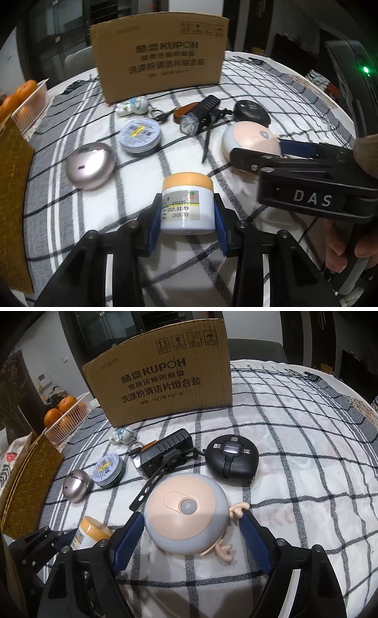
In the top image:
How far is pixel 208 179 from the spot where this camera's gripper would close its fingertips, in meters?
0.040

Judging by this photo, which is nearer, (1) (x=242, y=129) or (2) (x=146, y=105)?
(1) (x=242, y=129)

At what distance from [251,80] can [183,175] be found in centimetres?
36.7

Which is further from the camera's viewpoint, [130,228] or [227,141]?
[227,141]

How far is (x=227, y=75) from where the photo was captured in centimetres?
32.4

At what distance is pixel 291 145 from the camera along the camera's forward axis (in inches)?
5.49

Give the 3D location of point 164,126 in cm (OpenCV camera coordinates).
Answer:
(-3.0, -4.5, 18.7)

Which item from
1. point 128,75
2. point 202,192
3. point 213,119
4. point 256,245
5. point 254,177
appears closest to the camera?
point 256,245

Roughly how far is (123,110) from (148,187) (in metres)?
0.124

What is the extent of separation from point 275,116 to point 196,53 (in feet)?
0.588

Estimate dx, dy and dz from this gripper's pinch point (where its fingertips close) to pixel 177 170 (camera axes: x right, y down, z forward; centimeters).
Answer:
(-1.0, -2.5, 1.6)

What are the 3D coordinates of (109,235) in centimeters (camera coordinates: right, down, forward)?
(-4.6, 4.5, 6.9)

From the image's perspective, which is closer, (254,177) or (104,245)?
(104,245)

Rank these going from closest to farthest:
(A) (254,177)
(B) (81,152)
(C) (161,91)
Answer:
(B) (81,152)
(A) (254,177)
(C) (161,91)

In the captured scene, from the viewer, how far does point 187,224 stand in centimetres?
8.1

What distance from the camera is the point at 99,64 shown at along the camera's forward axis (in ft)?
0.513

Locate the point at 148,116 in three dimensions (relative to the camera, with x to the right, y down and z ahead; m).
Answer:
(-0.057, -0.065, 0.201)

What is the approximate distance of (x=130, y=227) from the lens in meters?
0.072

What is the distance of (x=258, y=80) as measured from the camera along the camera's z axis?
0.332 m

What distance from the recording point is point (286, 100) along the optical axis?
0.276 metres

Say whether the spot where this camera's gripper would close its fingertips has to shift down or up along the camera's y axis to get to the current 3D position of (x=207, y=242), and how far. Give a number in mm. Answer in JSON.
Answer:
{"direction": "down", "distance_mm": 32}

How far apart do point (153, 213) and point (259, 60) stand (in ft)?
2.484

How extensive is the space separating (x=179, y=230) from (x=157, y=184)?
6.3 centimetres

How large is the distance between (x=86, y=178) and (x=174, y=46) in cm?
22.3

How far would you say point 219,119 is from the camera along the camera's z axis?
0.201 m

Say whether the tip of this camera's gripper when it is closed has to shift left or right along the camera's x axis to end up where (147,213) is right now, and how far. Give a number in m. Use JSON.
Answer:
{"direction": "left", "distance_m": 0.025}

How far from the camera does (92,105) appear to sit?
226 mm
